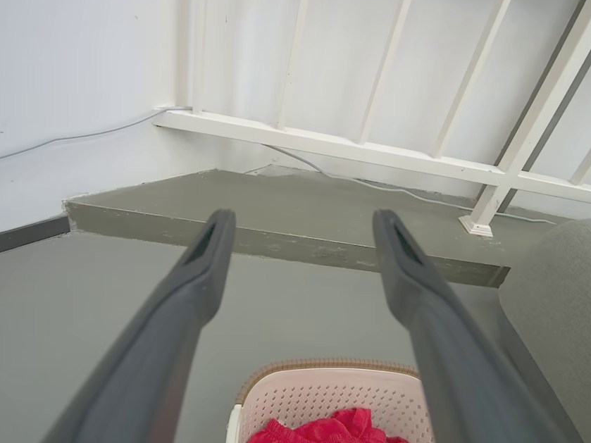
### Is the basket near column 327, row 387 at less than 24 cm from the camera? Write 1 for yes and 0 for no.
0

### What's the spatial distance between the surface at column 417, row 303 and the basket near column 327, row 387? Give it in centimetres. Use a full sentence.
From the surface at column 417, row 303 to the basket near column 327, row 387 it is 45.0 cm.

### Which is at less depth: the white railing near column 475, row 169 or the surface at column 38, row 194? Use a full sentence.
Of the surface at column 38, row 194 and the white railing near column 475, row 169, the one nearer the lens is the surface at column 38, row 194.

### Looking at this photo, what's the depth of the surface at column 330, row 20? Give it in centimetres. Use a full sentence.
Looking through the camera, the surface at column 330, row 20 is about 82.3 cm away.

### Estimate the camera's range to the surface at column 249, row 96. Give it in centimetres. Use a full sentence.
The surface at column 249, row 96 lies at roughly 85.3 cm from the camera.

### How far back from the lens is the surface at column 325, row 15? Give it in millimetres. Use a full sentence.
Along the camera's viewing axis, the surface at column 325, row 15 is 814 mm out.

